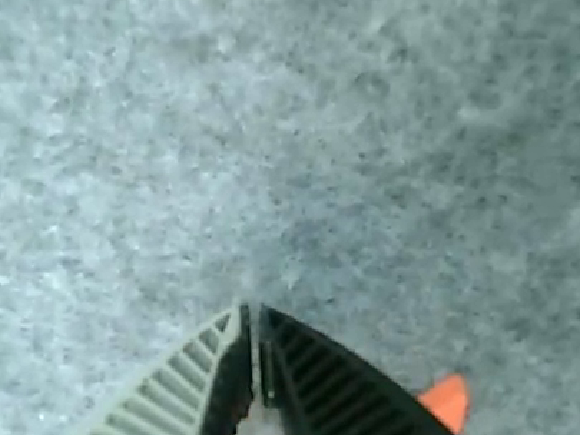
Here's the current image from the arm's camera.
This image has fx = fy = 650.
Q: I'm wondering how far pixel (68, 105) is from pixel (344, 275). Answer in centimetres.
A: The estimated distance from pixel (68, 105) to pixel (344, 275) is 6 centimetres.
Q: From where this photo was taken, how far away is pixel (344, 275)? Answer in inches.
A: The range from the camera to pixel (344, 275) is 5 inches.
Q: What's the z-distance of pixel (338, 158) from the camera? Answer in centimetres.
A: Measured from the camera, pixel (338, 158) is 11 centimetres away.
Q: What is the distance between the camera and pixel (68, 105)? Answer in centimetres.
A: From the lens, pixel (68, 105) is about 11 centimetres away.
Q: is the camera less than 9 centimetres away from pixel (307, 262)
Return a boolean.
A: false
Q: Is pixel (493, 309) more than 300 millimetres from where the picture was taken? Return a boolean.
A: false
